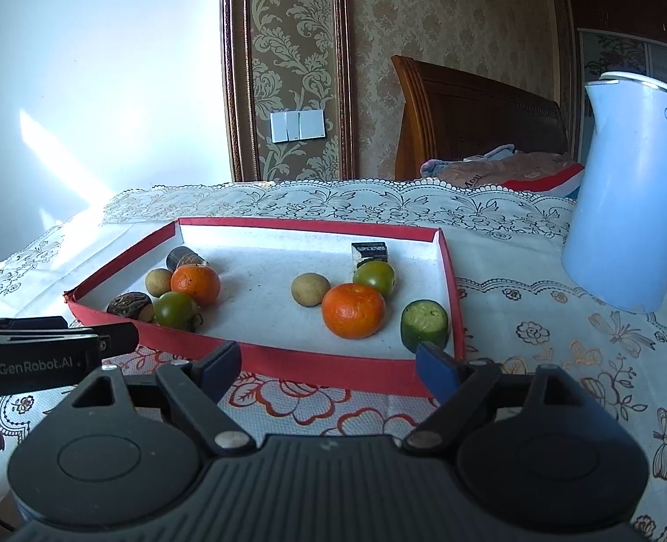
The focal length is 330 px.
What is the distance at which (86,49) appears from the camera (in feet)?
1.74

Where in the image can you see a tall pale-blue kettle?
(633, 197)

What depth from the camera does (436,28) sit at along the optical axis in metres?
1.06

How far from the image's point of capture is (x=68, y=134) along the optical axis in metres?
0.61

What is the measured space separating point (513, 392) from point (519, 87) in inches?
83.72

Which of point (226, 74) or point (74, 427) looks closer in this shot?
point (74, 427)

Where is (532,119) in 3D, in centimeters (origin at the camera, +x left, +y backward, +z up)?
(-118.7, -154.1, 89.4)

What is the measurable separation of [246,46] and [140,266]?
28.06 inches

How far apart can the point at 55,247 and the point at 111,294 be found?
0.29m

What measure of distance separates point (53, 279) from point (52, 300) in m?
0.07

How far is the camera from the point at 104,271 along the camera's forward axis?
27.4cm

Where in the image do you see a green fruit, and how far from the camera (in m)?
(374,279), 0.253 m

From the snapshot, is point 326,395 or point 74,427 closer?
point 74,427

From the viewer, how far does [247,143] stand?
83.4 centimetres

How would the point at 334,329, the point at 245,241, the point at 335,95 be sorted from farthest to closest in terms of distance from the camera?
the point at 335,95 > the point at 245,241 > the point at 334,329

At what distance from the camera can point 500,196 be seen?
1.653ft

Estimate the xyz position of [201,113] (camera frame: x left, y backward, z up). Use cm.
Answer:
(36.1, -77.6, 43.3)

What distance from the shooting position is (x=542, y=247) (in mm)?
350

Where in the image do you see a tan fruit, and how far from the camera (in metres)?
(311, 290), 0.252 metres

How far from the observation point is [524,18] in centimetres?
134.1
